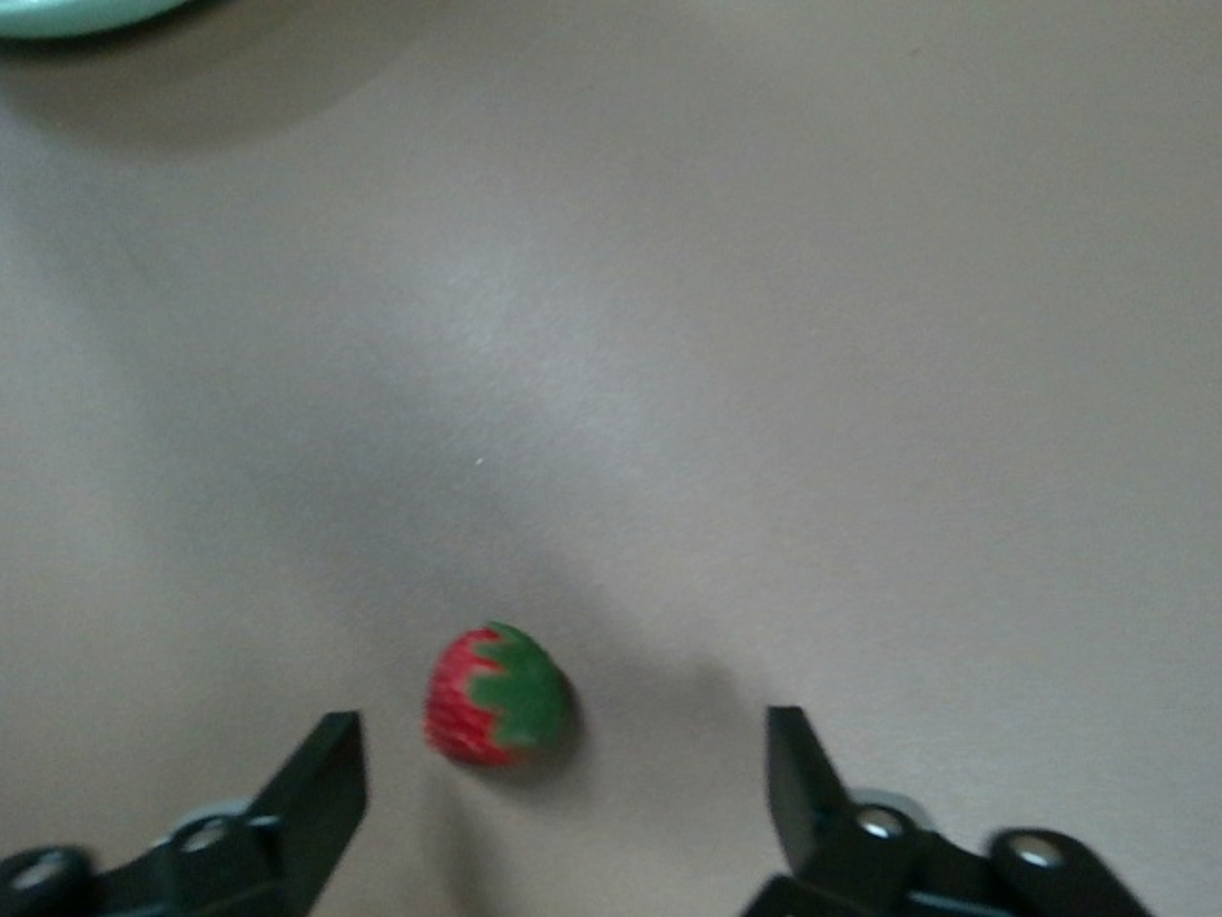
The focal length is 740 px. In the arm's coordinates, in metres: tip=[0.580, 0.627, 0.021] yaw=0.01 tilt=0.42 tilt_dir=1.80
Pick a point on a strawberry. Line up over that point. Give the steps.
Strawberry: at (499, 692)
Spot straight below the gripper: (576, 726)
Error right in the image ≈ -0.014 m
Error up in the image ≈ 0.008 m
Image right, in the arm's axes = (cos(yaw), sin(yaw)) = (cos(0.01), sin(0.01)) = (1.000, 0.010)
Image up, in the arm's axes = (-sin(yaw), cos(yaw)) = (-0.010, 1.000)
Move = error right · image right + error up · image up = -0.014 · (1.000, 0.010) + 0.008 · (-0.010, 1.000) = (-0.014, 0.008) m
New position = tip + move = (0.580, 0.627) + (-0.014, 0.008) = (0.566, 0.635) m
Distance to move = √((-0.014)² + 0.008²) = 0.016 m
Lined up before the move (within 0.02 m)? 0.016 < 0.02, so yes
